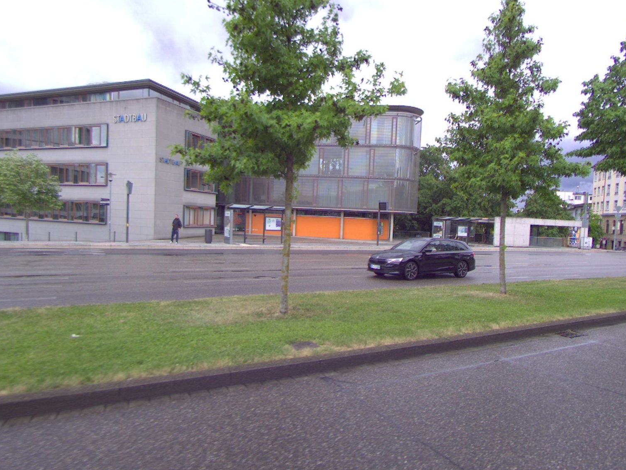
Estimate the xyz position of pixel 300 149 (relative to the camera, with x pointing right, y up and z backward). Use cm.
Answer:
(-21, 143, -712)

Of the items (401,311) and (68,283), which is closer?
(401,311)

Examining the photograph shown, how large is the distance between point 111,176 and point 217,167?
107ft

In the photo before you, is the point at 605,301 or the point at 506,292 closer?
the point at 605,301

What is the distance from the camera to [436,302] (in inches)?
317

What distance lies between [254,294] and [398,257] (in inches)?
283

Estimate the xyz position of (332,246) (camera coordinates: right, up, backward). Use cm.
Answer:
(149, -79, -3030)

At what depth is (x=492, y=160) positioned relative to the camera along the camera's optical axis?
9.11 metres

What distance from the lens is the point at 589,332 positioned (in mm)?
6485

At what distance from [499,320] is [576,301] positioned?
11.2ft

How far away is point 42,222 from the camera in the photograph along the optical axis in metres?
38.9

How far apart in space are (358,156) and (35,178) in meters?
28.3

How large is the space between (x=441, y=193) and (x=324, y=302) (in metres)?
52.4

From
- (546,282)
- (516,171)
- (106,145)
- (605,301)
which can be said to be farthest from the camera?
(106,145)

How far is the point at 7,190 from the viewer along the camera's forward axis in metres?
26.4

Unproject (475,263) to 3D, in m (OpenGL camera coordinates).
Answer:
(6.40, -1.07, -16.03)

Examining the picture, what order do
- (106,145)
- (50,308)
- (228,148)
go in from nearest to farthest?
(228,148)
(50,308)
(106,145)

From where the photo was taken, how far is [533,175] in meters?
9.20

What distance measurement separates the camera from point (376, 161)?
141 feet

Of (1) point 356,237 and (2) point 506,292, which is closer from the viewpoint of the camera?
(2) point 506,292

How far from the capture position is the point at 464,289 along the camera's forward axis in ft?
32.8

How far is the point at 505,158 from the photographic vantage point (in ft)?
31.3

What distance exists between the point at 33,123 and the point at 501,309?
4485cm
